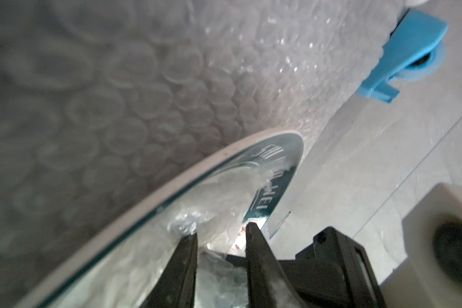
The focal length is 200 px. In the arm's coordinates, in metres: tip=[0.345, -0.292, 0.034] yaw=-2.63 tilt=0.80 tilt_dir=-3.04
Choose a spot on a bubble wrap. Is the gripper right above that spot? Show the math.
Bubble wrap: at (114, 65)
Where the gripper would land: (209, 227)
Offset right in the picture ≈ -0.014 m
Offset up in the picture ≈ 0.083 m
Picture right, in the arm's axes = (cos(yaw), sin(yaw)) = (cos(-2.63), sin(-2.63)) = (-0.872, -0.490)
Picture up, in the arm's axes = (-sin(yaw), cos(yaw)) = (0.490, -0.872)
Move = offset right · picture right + offset up · picture up = -0.014 · (-0.872, -0.490) + 0.083 · (0.490, -0.872) = (0.053, -0.066) m
Goal = tip + move = (0.345, -0.292) + (0.053, -0.066) = (0.398, -0.358) m
Length of the move = √(0.053² + (-0.066)²) = 0.085 m
Lined up (within 0.02 m)? 0.085 ≥ 0.02, so no
